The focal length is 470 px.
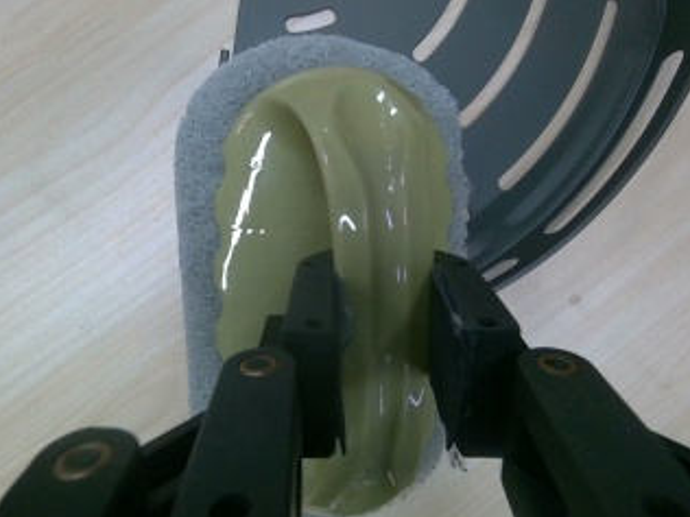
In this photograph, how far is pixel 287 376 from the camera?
0.07 meters

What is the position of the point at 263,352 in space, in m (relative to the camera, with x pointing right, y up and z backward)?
(-0.013, -0.015, -0.073)

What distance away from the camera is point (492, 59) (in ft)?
0.81

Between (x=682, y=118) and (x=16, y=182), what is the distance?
0.35 m

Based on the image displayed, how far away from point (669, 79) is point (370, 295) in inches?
10.72

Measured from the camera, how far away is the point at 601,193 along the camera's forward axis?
231mm

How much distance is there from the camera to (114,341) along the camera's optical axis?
231 mm

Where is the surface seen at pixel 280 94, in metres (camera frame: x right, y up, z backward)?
(-0.013, 0.033, -0.095)

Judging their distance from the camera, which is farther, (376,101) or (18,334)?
(18,334)

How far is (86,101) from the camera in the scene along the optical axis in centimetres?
21.7

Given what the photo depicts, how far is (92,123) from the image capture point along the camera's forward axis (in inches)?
8.62

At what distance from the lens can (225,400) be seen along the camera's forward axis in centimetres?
6.3

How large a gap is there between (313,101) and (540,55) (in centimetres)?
20.8

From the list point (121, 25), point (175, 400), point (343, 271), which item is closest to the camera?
point (343, 271)

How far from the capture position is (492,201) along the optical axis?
0.26 metres

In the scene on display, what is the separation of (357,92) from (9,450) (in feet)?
0.82

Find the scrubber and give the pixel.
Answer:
[326, 249]

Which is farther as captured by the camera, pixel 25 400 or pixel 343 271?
pixel 25 400
